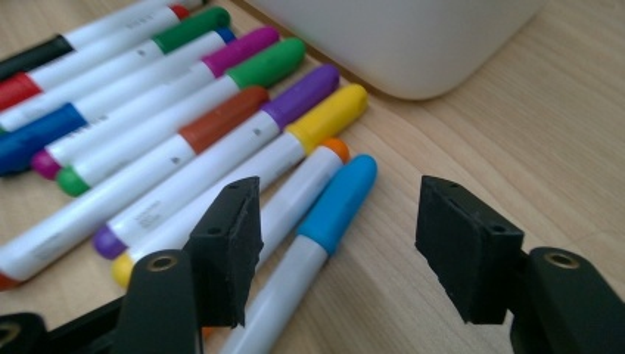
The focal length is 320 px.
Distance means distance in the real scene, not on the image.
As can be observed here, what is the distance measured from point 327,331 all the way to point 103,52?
18.0 cm

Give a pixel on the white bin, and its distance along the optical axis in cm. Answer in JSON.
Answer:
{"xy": [411, 44], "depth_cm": 13.2}

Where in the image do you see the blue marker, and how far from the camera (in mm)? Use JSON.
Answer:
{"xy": [325, 221], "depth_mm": 127}

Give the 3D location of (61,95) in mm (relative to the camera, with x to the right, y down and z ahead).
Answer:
(-123, -40, 156)

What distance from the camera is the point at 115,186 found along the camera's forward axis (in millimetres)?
133

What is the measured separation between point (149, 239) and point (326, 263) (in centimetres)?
7.0

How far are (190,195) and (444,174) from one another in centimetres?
11.6

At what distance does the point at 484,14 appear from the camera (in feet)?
0.391

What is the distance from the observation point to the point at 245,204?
0.080 meters

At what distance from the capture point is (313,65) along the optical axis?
0.187 m

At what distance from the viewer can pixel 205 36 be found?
0.179m

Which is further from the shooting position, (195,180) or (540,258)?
(195,180)

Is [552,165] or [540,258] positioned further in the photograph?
[552,165]

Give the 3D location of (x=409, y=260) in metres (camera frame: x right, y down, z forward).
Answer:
(0.041, 0.035, 0.134)

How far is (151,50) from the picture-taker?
0.172 metres

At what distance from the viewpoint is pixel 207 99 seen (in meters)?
0.157

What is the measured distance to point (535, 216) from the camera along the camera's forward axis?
14.4 cm

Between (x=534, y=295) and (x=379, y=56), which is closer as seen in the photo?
(x=534, y=295)

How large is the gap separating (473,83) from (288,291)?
0.506 ft
